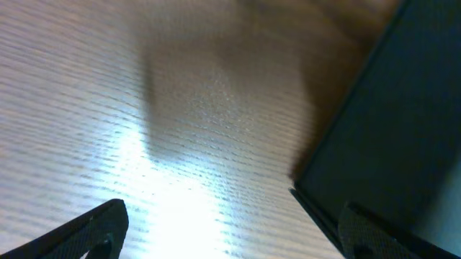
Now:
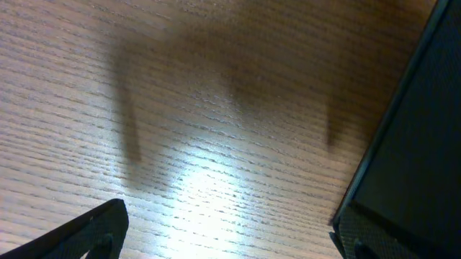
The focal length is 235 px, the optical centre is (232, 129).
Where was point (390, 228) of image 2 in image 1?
on the gripper
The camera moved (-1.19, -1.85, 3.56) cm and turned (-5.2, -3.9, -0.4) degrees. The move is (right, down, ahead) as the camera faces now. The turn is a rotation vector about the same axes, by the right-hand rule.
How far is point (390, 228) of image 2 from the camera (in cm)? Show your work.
Same point in image 1: it moves with the camera, so can't triangulate
Depth by eye ≈ 6.8 cm
